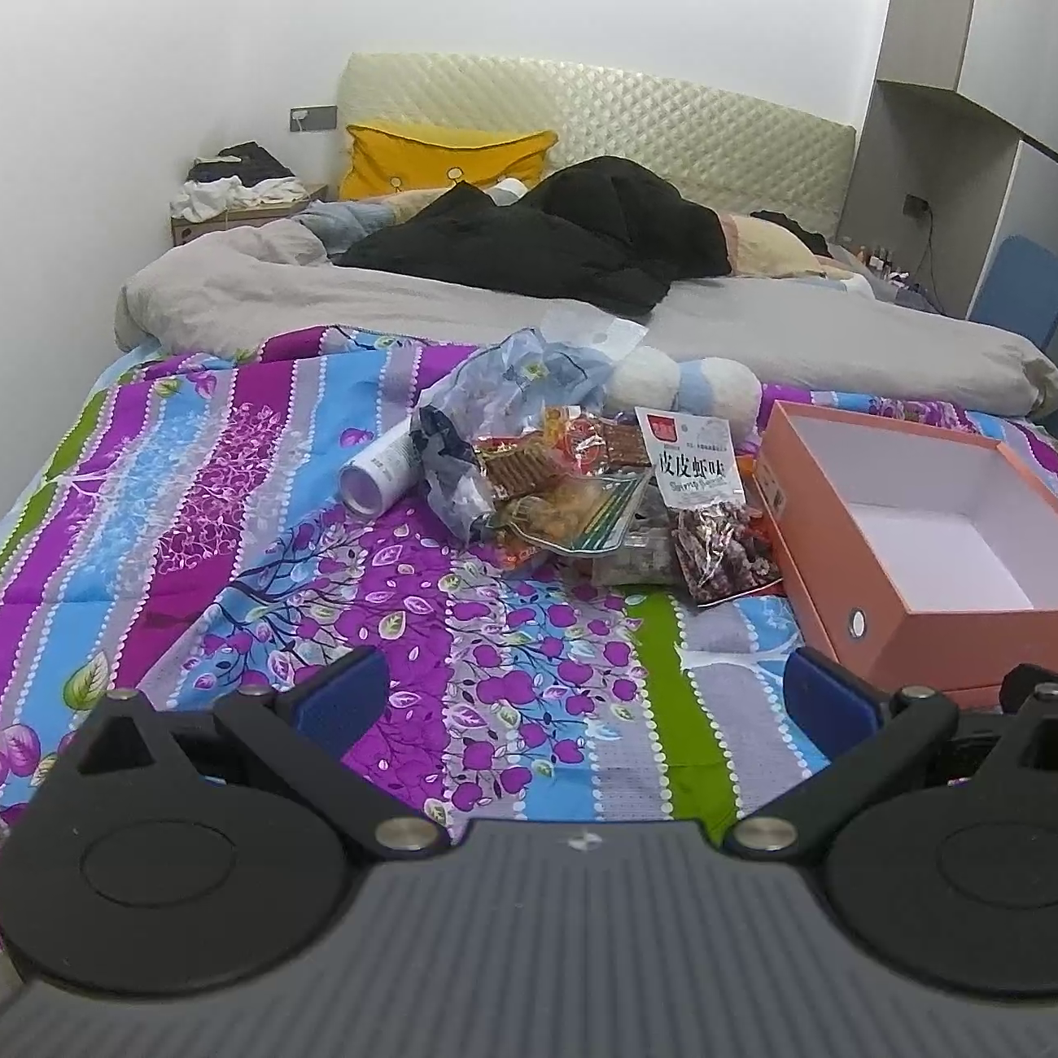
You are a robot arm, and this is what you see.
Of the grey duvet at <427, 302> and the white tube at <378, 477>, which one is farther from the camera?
the grey duvet
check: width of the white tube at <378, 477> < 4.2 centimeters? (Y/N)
N
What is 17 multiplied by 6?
17 multiplied by 6 is 102.
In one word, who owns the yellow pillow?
Unknown
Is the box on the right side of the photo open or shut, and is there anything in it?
Open, and it looks empty
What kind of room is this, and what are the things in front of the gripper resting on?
It is a bedroom, and the things are resting on a bed with a colourful patterned cover.
